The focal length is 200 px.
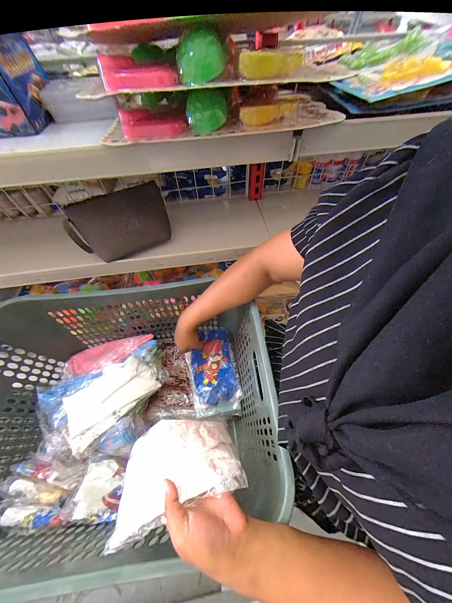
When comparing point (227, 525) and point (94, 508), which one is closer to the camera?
point (227, 525)

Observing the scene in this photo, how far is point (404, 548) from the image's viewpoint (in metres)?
0.169

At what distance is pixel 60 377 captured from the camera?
1.802 feet

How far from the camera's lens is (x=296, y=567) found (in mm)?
204

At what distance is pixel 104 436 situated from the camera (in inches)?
16.53

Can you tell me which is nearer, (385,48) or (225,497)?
(225,497)

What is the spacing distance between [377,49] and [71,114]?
576mm

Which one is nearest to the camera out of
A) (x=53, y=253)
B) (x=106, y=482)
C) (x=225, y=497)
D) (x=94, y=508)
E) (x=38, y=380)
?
(x=225, y=497)

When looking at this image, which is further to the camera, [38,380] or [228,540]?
[38,380]

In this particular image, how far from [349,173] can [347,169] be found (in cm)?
1.9

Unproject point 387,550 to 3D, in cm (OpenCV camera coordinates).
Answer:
(13.9, 21.4, 17.4)

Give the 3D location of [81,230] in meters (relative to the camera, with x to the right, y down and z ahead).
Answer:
(-0.310, -0.153, 0.434)

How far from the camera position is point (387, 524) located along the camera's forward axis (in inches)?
7.18

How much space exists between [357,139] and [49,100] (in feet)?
1.739

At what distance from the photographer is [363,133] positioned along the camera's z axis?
31.8 centimetres

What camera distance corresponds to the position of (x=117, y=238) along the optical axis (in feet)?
1.489

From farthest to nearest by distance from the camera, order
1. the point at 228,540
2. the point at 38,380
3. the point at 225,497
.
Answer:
the point at 38,380, the point at 225,497, the point at 228,540

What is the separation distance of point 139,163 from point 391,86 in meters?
0.391

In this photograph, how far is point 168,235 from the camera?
0.502 metres

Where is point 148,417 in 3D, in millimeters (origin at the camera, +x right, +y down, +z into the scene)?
(-196, 293, 511)

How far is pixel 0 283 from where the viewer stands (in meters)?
0.461

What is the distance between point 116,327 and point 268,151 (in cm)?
54.6

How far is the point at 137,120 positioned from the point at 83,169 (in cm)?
11.0
